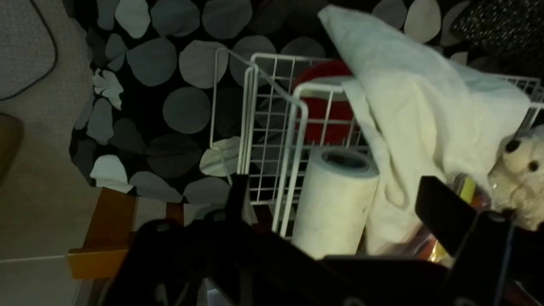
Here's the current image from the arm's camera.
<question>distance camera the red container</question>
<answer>327 millimeters</answer>
